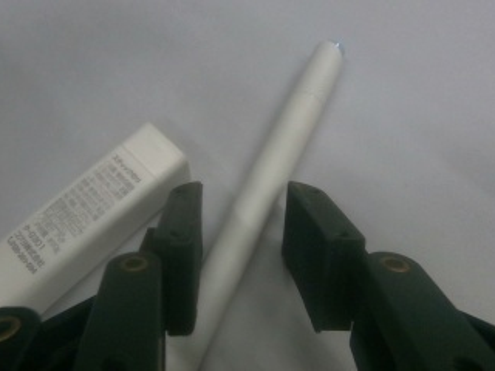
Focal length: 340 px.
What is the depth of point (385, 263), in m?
0.07
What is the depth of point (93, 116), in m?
0.13
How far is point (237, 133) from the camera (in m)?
0.12
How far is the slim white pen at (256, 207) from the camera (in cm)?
11.0
